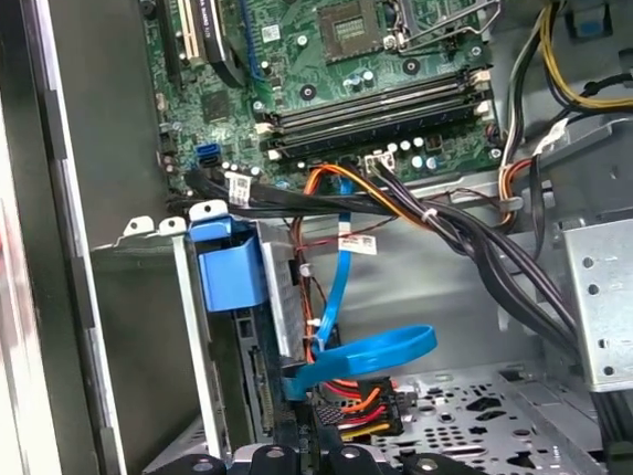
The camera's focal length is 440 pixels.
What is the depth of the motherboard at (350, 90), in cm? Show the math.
True span ≈ 24.7 cm
Opposite edges: (155, 90), (489, 90)
Span in the image = 489 - 155 = 334 px
Distance from the camera = focal length · true span / span in the image = 440 · 24.7 / 334 = 32.5 cm
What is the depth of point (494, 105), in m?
0.300
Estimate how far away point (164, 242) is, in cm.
21.7
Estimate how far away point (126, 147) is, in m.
0.282
